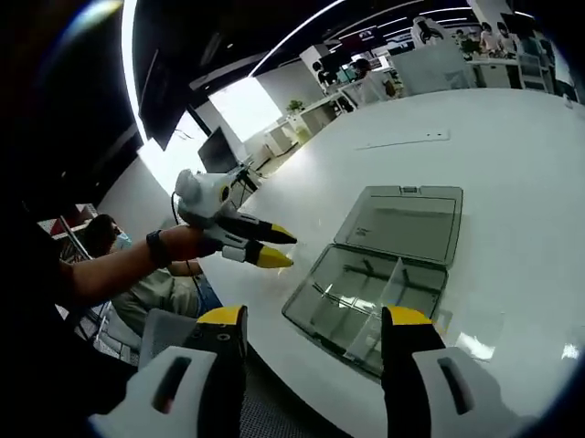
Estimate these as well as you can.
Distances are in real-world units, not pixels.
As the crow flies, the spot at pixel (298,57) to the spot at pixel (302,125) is 132.7 inches.
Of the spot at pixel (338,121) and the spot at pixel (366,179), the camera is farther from the spot at pixel (338,121).
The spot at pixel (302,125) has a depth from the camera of 150.5 inches.
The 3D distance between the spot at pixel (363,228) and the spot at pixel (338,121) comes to 38.8 inches.
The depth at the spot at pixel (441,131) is 15.1 inches.
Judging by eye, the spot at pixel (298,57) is 179.1 inches from the camera.
